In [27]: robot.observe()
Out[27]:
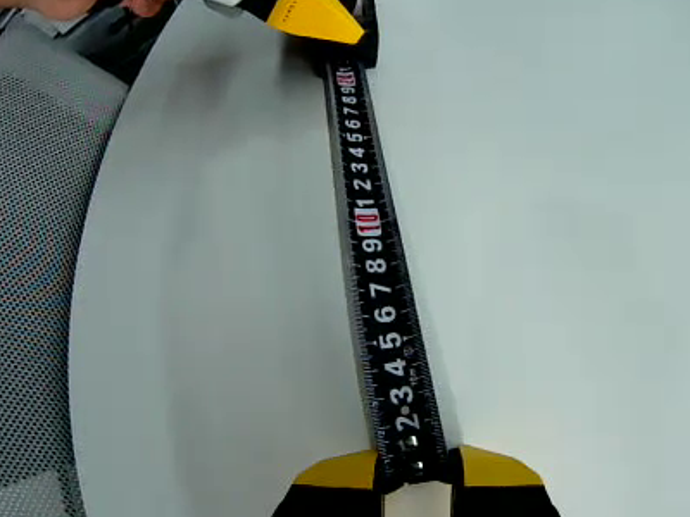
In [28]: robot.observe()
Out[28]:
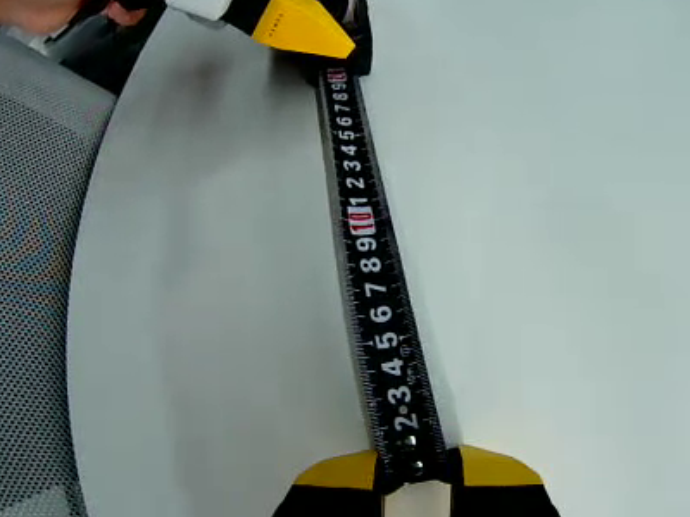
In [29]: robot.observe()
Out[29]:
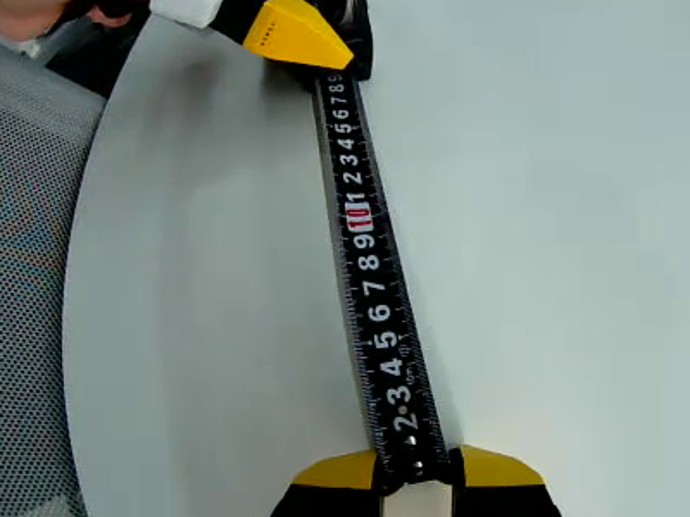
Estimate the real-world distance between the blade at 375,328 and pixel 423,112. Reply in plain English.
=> That's roughly 113 mm.
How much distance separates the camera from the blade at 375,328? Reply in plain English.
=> Depth: 115 mm.
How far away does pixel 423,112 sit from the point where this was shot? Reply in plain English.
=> Depth: 169 mm.
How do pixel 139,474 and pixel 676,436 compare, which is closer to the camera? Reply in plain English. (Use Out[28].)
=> Should be pixel 676,436.
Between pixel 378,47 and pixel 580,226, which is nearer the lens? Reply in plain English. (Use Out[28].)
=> Pixel 580,226 is closest.
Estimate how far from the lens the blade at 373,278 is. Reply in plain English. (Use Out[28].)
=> The blade at 373,278 sits about 124 mm away.
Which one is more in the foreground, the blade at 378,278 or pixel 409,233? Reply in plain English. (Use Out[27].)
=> The nearer one is the blade at 378,278.
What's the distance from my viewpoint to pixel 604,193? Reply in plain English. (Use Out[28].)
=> Its depth is about 138 mm.
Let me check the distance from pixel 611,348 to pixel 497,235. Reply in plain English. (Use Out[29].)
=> It's about 69 mm.
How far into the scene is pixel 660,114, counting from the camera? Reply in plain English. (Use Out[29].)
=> Pixel 660,114 sits about 142 mm away.
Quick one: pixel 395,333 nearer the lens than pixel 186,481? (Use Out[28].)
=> Yes.
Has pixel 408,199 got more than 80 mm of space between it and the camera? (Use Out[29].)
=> Yes.
